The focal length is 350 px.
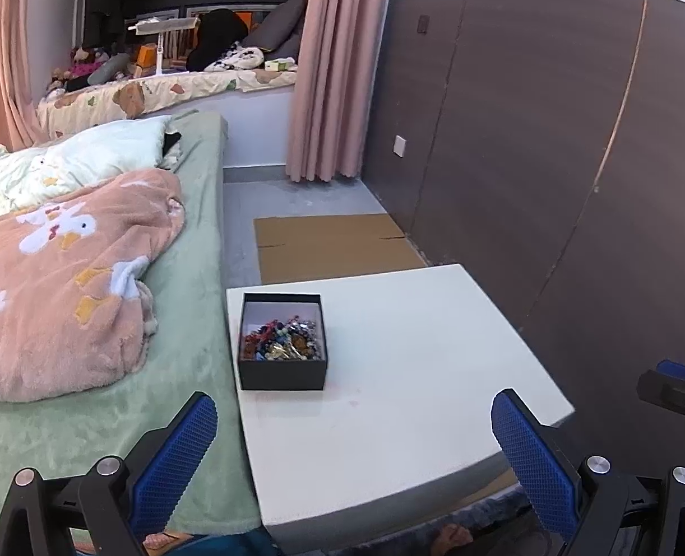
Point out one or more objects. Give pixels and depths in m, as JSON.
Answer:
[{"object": "white table", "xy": [408, 375], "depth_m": 0.450}, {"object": "green sheet", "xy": [72, 415], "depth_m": 0.317}, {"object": "black open box", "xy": [282, 343], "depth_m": 0.442}, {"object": "dark wall panel", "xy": [549, 135], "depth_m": 0.766}]

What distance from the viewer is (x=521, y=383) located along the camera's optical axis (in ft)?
1.460

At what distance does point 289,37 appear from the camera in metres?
1.655

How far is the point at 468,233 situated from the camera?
1.172 meters

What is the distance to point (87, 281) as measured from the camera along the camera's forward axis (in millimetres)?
397

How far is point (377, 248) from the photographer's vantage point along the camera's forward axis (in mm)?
1511

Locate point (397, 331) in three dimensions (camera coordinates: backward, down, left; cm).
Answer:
(-51.5, 8.1, -8.4)

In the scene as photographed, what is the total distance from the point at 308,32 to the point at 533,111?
116.2 cm

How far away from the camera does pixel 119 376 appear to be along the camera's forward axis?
37.7cm

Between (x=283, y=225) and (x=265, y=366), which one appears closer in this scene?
(x=265, y=366)

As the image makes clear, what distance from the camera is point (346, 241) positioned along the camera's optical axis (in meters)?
1.540

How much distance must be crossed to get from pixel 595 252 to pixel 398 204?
1085 millimetres

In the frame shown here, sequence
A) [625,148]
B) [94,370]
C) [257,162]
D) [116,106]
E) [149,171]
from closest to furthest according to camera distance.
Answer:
1. [94,370]
2. [625,148]
3. [149,171]
4. [116,106]
5. [257,162]

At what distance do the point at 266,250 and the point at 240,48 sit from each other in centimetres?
137.7

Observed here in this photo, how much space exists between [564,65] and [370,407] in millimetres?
956

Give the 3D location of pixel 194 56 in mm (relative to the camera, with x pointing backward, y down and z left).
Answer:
(-1541, -1281, 851)

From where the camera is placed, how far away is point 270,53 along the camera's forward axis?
1657 millimetres

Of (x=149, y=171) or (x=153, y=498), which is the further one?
(x=149, y=171)
